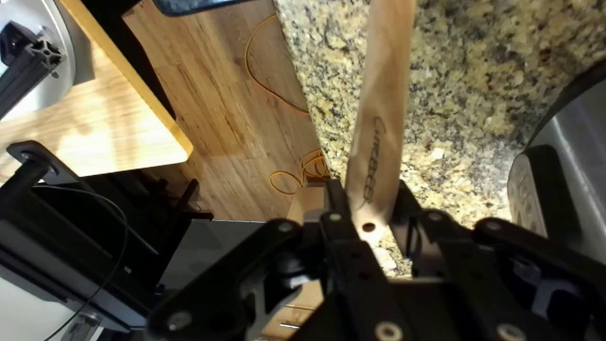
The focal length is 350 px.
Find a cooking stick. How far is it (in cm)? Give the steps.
Location: (378, 118)
Opposite edges: (357, 117), (404, 123)
Size in pixels = √((404 − 357)² + (123 − 117)²) = 47 px
Actual size ≈ 1.9 cm
Depth = focal length × actual size / size in pixels = 350 × 1.9 / 47 = 14.1 cm
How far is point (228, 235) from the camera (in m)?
2.582
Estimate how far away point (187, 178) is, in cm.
218.0
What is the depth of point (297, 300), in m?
1.337
